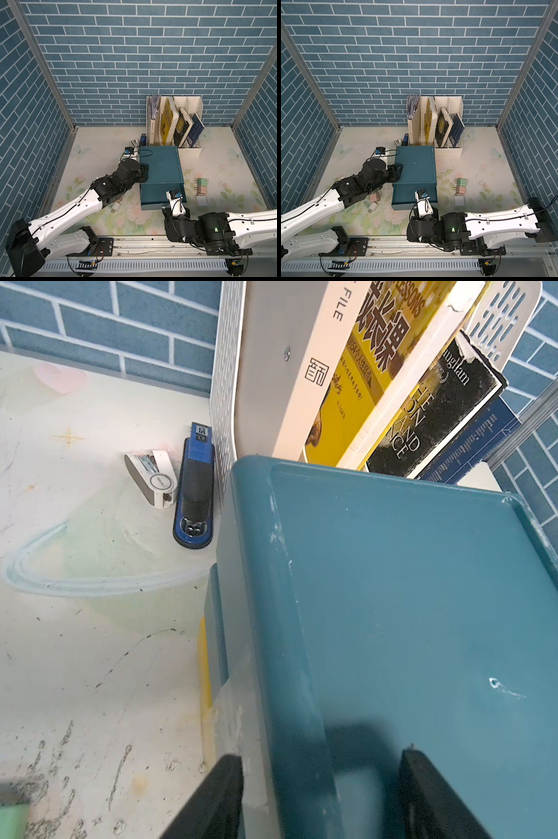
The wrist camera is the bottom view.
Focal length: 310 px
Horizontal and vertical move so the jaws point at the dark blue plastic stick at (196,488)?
13.3 centimetres to the left and 1.6 centimetres up
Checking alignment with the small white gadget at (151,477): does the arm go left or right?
left
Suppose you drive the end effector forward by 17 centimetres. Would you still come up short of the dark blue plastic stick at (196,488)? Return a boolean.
true
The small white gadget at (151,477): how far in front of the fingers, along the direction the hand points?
about 28.9 centimetres
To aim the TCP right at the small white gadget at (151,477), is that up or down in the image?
up
